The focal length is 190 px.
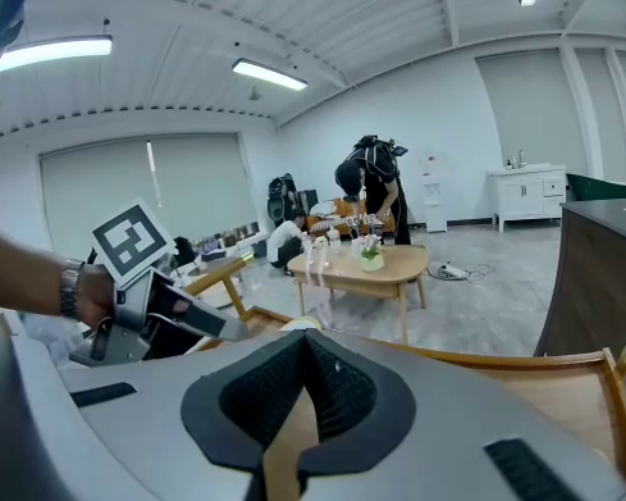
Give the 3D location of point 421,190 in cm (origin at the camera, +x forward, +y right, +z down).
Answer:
(279.3, 175.0, -94.3)

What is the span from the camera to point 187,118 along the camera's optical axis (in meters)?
2.46

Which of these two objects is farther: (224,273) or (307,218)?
(307,218)

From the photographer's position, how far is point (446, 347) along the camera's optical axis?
0.90 metres

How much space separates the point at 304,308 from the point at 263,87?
3340 millimetres

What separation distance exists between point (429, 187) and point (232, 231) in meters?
3.45

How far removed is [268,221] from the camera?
395.6 centimetres

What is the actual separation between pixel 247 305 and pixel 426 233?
2651 mm

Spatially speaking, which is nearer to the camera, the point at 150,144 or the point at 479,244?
the point at 479,244

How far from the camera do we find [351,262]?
1.21 m

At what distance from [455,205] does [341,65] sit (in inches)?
110.83

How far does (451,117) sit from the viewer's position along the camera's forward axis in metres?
2.11

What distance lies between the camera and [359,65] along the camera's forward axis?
231.3 cm

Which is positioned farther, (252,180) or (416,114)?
(252,180)

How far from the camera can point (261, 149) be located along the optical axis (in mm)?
3653

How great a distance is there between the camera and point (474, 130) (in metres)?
2.00

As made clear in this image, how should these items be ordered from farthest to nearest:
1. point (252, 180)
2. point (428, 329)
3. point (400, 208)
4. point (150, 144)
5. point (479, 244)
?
point (252, 180) > point (150, 144) > point (479, 244) > point (400, 208) > point (428, 329)

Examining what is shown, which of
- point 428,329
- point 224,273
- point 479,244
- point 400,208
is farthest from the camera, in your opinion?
point 479,244

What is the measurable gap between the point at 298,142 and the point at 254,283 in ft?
10.02

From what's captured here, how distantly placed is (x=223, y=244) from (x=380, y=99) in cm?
372.2

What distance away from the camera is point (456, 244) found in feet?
6.77

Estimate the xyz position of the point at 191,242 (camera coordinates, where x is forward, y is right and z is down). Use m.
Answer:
(2.986, -2.090, -0.111)

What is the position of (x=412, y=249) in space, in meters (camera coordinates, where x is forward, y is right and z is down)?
(1.158, 0.633, -0.003)
